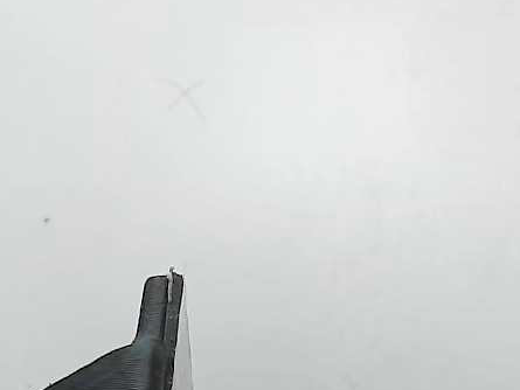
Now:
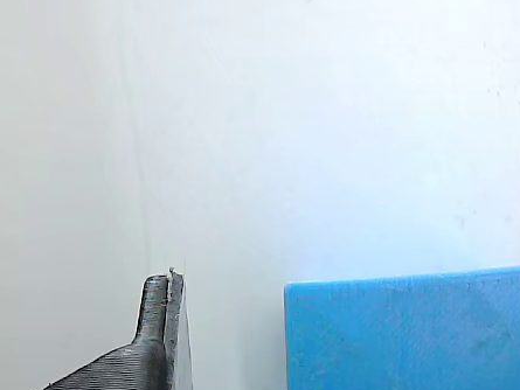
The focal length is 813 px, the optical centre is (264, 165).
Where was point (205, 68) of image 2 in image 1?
out of view
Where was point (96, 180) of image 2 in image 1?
out of view
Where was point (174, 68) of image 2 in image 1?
out of view
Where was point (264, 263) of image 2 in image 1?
out of view
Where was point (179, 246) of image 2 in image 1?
out of view
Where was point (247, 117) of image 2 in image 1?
out of view
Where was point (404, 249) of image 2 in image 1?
out of view
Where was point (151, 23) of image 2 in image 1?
out of view
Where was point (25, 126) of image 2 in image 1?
out of view
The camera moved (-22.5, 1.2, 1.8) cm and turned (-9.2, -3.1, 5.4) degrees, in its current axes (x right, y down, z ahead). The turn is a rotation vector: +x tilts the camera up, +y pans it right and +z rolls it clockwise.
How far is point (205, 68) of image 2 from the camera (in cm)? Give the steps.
Match in image 1: out of view, so can't triangulate
Depth by eye ≈ 20.1 cm
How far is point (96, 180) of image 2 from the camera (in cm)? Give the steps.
Match in image 1: out of view, so can't triangulate
Depth by eye ≈ 19.5 cm
